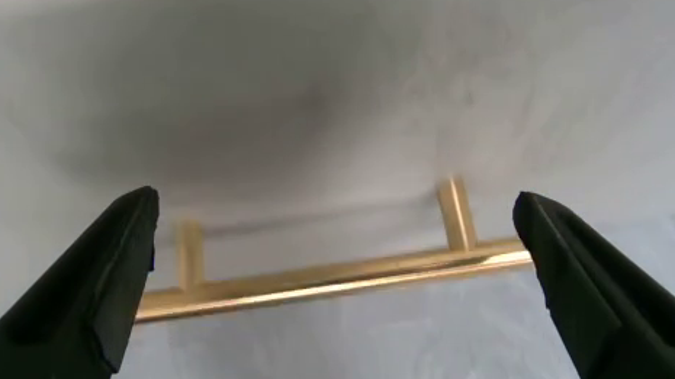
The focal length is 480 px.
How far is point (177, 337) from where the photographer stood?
2.040 ft

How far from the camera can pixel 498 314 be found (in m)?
0.61

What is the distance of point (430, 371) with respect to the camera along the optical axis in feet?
1.94

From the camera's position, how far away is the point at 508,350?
0.60 m

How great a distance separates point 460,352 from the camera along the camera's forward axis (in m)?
0.60

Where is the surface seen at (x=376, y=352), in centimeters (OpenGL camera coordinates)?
(4.9, -20.9, -60.2)

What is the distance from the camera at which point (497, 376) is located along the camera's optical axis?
0.59m

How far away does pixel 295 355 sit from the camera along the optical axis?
23.84 inches

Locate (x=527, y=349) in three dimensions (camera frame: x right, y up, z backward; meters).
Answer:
(0.235, -0.199, -0.596)

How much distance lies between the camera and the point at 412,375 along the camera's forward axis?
0.59 meters

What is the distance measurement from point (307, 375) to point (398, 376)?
11.6 centimetres

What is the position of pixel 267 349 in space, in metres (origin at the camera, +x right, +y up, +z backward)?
(-0.092, -0.210, -0.610)

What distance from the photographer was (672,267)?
628 mm
